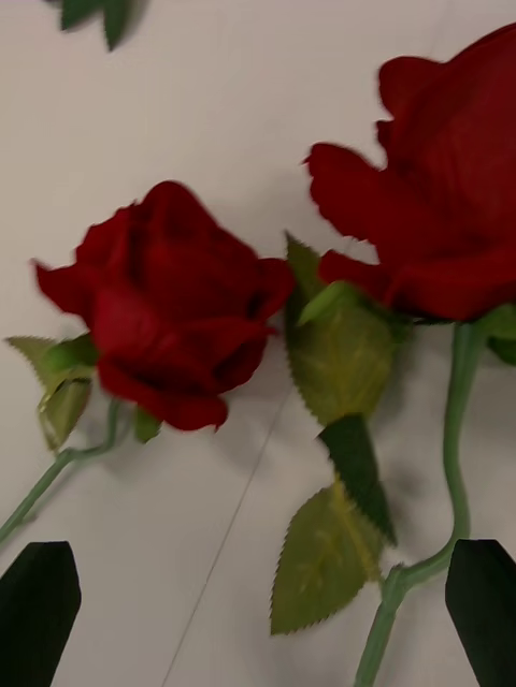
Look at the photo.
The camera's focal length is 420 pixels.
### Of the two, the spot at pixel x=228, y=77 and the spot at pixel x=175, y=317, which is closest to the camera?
spot at pixel x=175, y=317

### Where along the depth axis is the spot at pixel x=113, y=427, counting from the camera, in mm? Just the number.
211

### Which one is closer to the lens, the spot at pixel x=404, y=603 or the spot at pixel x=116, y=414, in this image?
spot at pixel x=404, y=603

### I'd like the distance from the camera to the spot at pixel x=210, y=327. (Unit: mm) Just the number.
128

